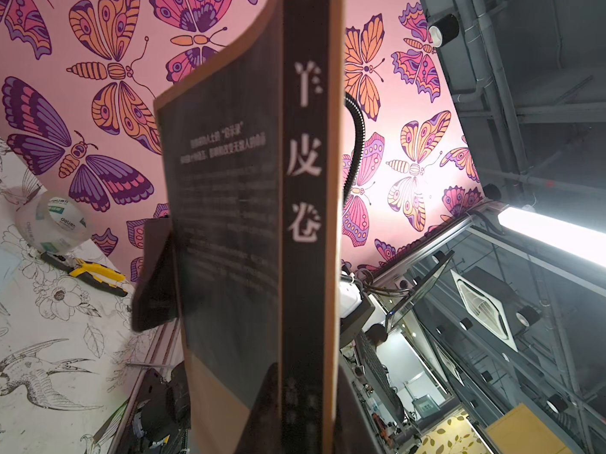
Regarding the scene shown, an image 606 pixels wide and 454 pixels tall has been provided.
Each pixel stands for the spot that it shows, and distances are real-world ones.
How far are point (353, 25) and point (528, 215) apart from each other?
61.0 centimetres

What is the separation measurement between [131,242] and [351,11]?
73.8 centimetres

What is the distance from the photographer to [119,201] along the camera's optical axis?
2.243ft

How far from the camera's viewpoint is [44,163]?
0.630 m

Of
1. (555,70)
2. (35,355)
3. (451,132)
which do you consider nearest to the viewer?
(35,355)

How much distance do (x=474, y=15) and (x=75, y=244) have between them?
2442 mm

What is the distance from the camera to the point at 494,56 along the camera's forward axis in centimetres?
190.4

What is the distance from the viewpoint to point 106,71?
60.3 centimetres

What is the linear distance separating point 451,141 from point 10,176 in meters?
0.991

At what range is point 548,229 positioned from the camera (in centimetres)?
66.3

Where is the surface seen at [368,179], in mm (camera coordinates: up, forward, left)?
(124, 790, -180)

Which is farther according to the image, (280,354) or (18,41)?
(18,41)

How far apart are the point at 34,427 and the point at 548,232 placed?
0.964 meters

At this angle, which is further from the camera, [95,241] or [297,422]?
[95,241]

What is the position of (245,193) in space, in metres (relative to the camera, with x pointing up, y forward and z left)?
(0.011, 0.105, 0.021)

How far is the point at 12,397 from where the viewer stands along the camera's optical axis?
36.3 centimetres

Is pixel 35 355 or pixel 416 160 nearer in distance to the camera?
pixel 35 355

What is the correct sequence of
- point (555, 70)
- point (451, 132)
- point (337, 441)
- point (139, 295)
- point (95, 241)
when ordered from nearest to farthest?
point (337, 441) → point (139, 295) → point (95, 241) → point (451, 132) → point (555, 70)

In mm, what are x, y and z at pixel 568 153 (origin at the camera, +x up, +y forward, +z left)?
(514, 2125, -1992)

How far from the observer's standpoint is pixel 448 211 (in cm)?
85.1

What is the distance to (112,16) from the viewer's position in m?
0.577

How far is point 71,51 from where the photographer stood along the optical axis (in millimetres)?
581

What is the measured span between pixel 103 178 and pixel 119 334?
328mm
